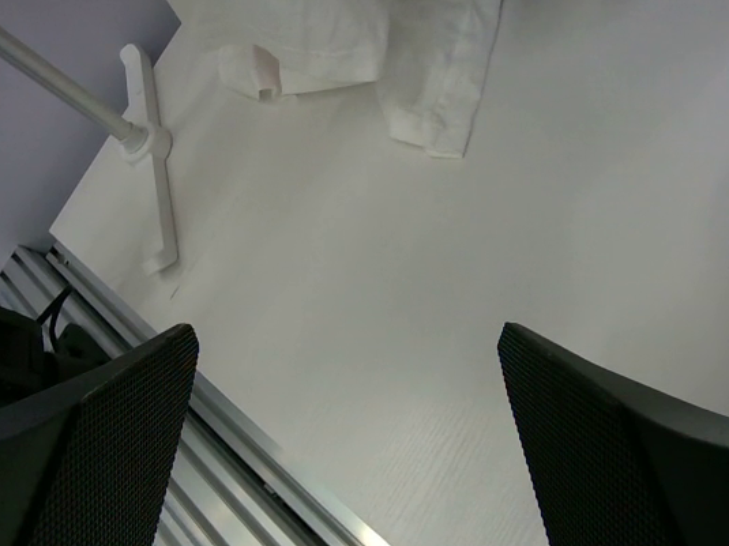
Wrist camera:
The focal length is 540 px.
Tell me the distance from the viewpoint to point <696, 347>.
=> About 31.2 cm
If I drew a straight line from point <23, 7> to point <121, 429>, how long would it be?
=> About 70.4 cm
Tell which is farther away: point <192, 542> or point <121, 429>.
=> Point <192, 542>
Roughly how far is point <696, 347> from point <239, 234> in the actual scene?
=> About 38.7 cm
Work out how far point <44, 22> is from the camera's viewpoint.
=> About 62.7 cm
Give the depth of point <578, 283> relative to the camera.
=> About 35.6 cm
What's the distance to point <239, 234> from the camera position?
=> About 52.0 cm
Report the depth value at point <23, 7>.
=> About 60.5 cm
